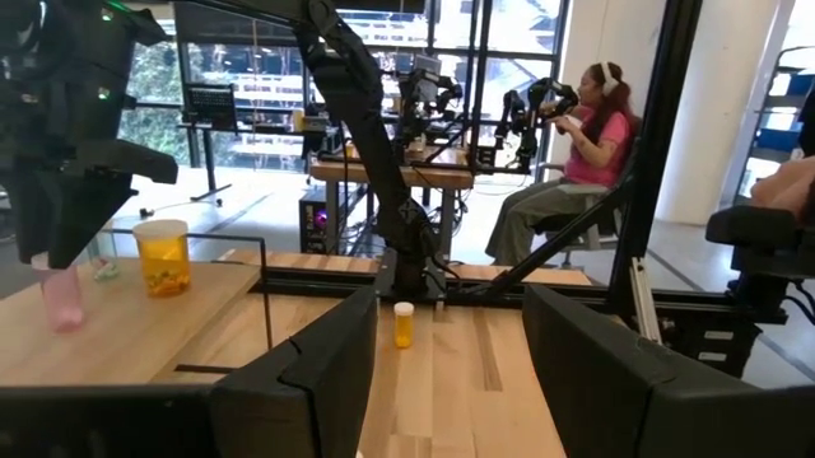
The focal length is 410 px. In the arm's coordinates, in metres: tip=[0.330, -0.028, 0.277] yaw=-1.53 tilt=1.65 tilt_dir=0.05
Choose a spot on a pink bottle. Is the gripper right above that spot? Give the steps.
Pink bottle: at (60, 297)
Where the gripper would land: below the image
Offset right in the image: about -0.288 m
Offset up in the image: about 0.200 m
Image right, in the arm's axes = (cos(yaw), sin(yaw)) = (cos(-1.53), sin(-1.53)) = (0.041, -0.999)
Image up, in the arm's axes = (-sin(yaw), cos(yaw)) = (0.999, 0.041)
Move = offset right * image right + offset up * image up = -0.288 * (0.041, -0.999) + 0.200 * (0.999, 0.041) = (0.188, 0.296) m
New position = tip + move = (0.330, -0.028) + (0.188, 0.296) = (0.518, 0.268) m
Distance to move = sqrt(0.188^2 + 0.296^2) = 0.351 m
Lined up (within 0.02 m)? 0.351 >= 0.02, so no
